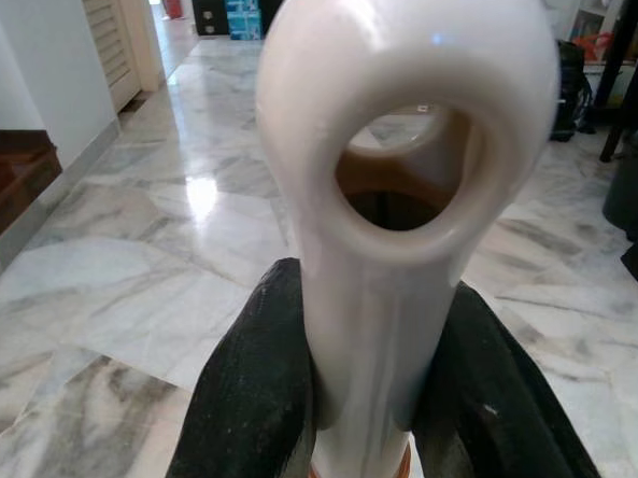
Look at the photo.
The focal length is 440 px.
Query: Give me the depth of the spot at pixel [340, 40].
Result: The depth is 6.2 cm.
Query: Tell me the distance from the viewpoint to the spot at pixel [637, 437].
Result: It's roughly 86.6 cm from the lens.
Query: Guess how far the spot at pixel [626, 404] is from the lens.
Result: Roughly 92.6 cm from the viewpoint.
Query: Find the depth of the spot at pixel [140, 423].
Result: About 90.2 cm from the camera.
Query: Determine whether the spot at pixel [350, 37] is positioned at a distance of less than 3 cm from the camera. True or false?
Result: False.
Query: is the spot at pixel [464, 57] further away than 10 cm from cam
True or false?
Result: False.
